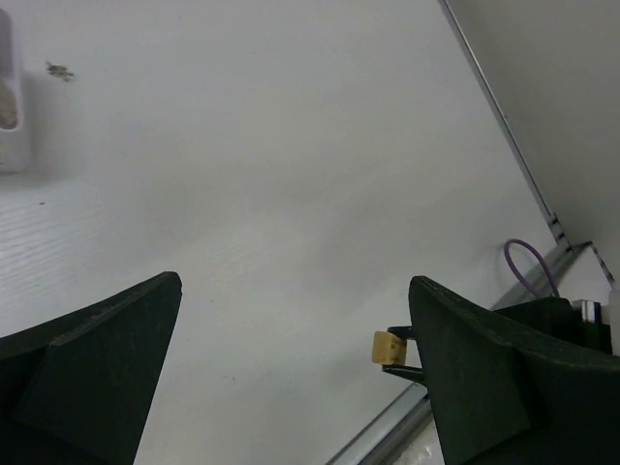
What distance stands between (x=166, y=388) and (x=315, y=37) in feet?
1.46

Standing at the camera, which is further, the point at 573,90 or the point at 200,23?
the point at 573,90

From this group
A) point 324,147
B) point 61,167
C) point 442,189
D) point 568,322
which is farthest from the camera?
point 442,189

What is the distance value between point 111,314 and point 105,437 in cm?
3.1

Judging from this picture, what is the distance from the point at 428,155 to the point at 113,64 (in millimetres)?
410

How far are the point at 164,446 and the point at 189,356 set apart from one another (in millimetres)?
71

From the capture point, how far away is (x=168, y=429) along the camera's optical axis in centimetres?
30.9

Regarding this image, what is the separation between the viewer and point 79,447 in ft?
0.28

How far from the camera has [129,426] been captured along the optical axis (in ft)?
0.36

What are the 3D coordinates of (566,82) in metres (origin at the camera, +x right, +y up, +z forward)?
(0.461, 0.276, 0.664)

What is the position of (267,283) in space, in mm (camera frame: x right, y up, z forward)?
(-38, -45, 381)

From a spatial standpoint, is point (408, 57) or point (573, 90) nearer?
point (408, 57)

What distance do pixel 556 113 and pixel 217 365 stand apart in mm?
735

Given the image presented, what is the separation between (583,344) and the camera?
18.9cm

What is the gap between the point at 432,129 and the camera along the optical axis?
0.56 metres

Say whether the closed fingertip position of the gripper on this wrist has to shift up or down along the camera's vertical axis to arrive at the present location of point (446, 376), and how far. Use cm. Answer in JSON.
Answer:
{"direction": "down", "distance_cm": 2.3}

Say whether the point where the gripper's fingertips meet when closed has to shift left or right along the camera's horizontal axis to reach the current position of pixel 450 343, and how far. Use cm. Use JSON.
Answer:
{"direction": "right", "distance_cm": 4.6}

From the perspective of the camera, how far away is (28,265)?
288 millimetres

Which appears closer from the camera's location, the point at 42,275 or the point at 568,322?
the point at 568,322

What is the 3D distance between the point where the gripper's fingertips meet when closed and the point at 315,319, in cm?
25.8

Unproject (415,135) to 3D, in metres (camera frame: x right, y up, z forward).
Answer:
(0.156, 0.148, 0.542)

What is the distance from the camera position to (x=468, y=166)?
1.924 feet

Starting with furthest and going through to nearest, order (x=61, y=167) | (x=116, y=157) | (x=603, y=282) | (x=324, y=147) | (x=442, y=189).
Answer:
(x=603, y=282) → (x=442, y=189) → (x=324, y=147) → (x=116, y=157) → (x=61, y=167)

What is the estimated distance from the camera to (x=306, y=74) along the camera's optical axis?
468 millimetres

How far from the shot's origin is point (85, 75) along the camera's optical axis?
1.115 feet

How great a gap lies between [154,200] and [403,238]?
300 millimetres

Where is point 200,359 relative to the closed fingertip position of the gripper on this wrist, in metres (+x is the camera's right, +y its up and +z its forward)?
(-0.088, -0.090, 0.184)
